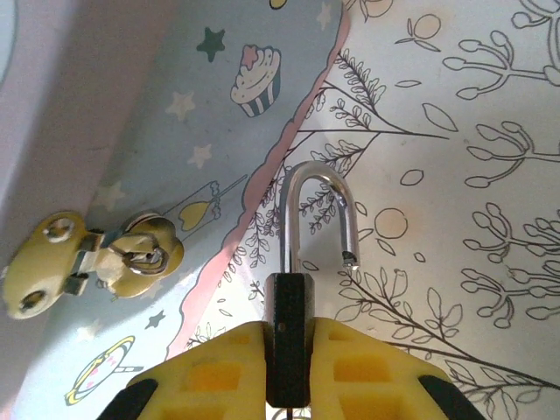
In this photo, of the dark padlock at pixel (288,302) and the spot at (339,122), the more distant one is the spot at (339,122).
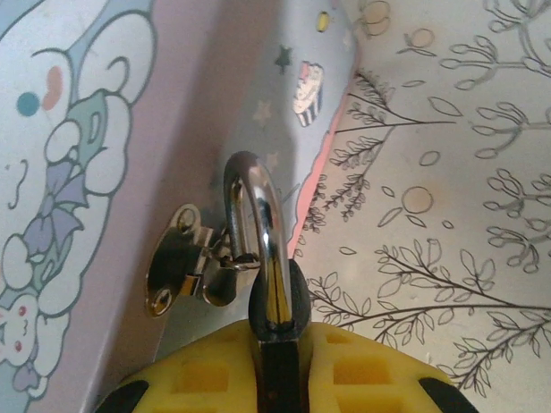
In this photo, of the spot at (346,123) and the metal hasp at pixel (180,263), the more distant one is the spot at (346,123).
